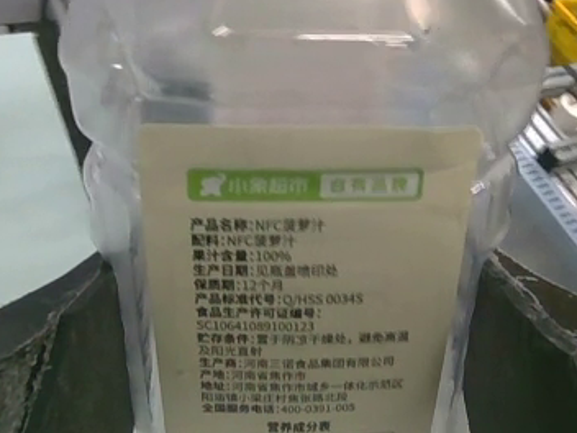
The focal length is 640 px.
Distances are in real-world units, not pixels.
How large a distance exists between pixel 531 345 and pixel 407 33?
0.05 meters

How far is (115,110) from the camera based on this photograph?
10.3 centimetres

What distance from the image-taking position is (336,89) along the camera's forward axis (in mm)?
99

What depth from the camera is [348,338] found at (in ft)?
0.38

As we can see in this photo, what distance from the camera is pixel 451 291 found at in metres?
0.11

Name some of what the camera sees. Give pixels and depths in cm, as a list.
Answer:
- cream printed label [307, 327]: 11.5 cm

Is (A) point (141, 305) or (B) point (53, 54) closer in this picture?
(A) point (141, 305)

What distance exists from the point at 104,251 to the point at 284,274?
1.42 inches

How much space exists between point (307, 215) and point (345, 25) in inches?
1.22

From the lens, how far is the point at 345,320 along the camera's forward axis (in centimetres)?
11.5

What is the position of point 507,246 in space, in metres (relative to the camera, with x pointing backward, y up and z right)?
(-0.705, -0.033, 0.243)

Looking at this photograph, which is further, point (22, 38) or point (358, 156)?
point (22, 38)

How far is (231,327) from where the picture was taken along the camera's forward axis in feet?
0.38

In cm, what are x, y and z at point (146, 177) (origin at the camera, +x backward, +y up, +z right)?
(-10.2, 0.6, -2.2)

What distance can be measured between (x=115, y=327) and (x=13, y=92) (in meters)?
0.60

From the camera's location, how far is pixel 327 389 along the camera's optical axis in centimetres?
12.2

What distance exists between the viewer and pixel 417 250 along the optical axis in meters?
0.11

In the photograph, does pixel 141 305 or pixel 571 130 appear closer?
pixel 141 305
